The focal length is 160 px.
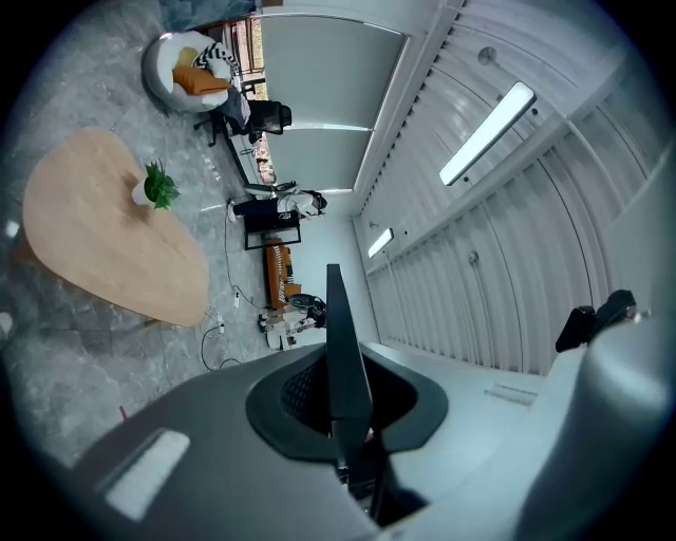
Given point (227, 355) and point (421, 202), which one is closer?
point (227, 355)

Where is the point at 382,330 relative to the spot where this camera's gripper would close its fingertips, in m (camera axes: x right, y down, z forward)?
(1.144, 1.661, 3.947)

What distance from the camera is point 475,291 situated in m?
1.476

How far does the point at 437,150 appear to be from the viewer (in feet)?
5.232

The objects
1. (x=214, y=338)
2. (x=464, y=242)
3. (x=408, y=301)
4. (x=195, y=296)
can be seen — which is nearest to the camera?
(x=195, y=296)

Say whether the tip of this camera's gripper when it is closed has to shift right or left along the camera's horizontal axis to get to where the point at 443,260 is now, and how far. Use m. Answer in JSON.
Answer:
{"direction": "right", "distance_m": 1.386}

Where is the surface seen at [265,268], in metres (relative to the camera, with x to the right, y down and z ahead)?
(-1.844, 0.048, 3.718)

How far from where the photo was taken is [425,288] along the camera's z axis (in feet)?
7.808

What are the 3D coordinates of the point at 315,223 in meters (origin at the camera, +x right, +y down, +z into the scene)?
(-0.747, -1.304, 4.629)

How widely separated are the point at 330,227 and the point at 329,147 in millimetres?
2348

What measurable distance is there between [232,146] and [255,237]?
5.340 feet

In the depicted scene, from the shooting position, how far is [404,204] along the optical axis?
2.579m

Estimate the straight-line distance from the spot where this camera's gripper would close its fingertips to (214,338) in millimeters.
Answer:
1875

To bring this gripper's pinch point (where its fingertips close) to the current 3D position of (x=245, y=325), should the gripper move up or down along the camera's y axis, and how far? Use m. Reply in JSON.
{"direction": "down", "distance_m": 0.828}

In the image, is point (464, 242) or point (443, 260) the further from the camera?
point (443, 260)

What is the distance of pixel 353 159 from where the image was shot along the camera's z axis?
9.777ft

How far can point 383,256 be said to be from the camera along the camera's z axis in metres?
3.594

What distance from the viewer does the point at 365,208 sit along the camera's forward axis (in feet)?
13.639

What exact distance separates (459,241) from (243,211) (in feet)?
9.615

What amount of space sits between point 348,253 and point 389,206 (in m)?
1.909

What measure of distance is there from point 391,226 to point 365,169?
1.435m

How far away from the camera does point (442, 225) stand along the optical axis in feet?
5.654

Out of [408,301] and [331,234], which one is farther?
[331,234]

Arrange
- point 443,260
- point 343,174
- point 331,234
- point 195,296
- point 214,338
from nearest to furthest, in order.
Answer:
point 195,296, point 214,338, point 443,260, point 343,174, point 331,234

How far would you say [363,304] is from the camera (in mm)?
4287

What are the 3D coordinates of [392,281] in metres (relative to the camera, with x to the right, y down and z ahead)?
(1.099, 0.309, 3.253)

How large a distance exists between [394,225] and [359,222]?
189.4cm
